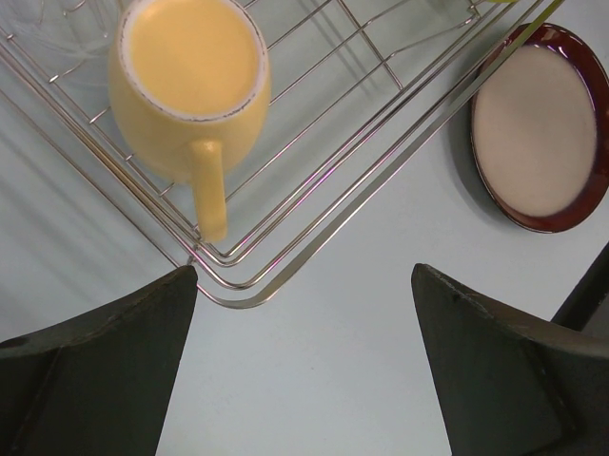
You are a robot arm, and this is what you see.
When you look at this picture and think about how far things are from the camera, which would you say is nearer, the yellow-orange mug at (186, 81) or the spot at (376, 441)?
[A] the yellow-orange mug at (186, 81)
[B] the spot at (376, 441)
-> A
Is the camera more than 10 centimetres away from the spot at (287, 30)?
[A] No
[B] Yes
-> B
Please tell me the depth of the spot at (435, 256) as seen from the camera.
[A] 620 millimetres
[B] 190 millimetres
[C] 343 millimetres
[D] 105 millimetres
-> C
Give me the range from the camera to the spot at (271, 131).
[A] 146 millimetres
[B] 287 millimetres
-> B
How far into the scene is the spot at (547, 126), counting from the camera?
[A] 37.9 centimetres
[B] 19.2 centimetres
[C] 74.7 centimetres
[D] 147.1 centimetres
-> A
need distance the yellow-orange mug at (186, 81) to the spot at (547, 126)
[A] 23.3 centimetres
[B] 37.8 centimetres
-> B
